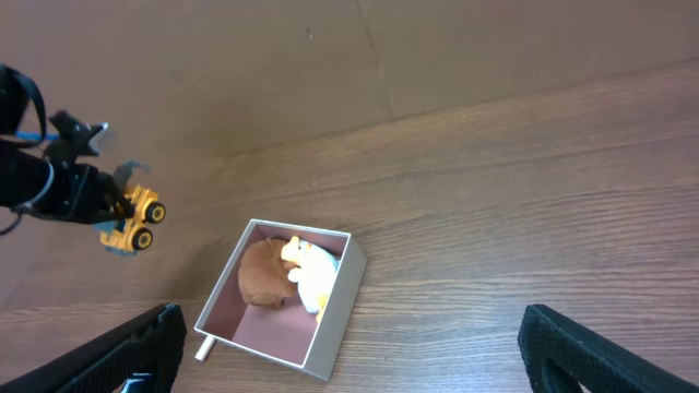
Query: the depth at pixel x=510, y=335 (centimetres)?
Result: 45.9 cm.
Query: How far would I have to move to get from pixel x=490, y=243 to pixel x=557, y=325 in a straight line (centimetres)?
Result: 49.6 cm.
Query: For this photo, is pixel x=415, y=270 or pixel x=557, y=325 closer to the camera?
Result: Pixel x=557, y=325.
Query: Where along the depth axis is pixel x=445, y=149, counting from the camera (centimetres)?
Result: 68.0 cm.
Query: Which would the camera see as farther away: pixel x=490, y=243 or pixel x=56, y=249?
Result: Pixel x=56, y=249.
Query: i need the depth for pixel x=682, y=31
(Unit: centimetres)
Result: 58.0 cm.
